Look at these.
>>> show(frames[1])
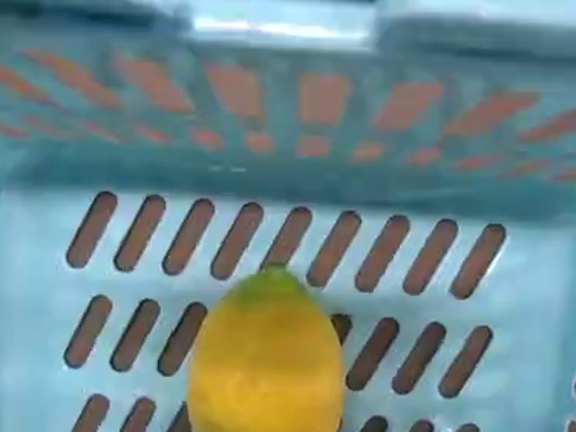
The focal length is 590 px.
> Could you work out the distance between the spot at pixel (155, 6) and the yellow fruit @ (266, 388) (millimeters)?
155
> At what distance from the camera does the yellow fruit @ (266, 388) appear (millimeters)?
216
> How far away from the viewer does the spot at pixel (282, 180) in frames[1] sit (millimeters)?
266
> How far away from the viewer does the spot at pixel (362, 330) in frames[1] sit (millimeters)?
268
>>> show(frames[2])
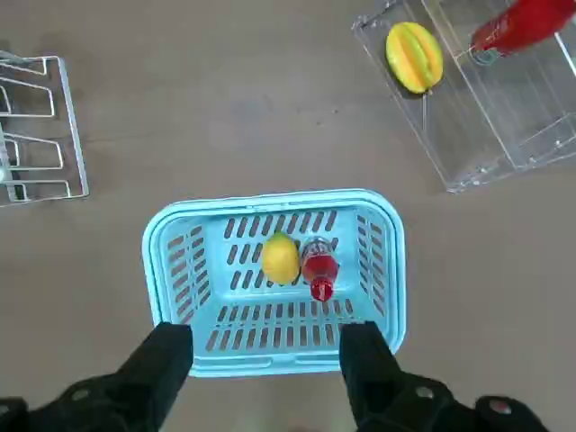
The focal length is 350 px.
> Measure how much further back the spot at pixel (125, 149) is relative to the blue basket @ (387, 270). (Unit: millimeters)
145
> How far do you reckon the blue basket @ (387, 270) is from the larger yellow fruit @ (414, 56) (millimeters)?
305
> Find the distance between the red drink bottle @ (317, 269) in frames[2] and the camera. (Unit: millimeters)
460
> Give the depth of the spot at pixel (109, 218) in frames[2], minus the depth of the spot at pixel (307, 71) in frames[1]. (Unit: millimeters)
494
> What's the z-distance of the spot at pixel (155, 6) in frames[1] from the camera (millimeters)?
95
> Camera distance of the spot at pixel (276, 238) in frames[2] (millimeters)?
566
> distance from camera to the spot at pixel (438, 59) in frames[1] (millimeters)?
102
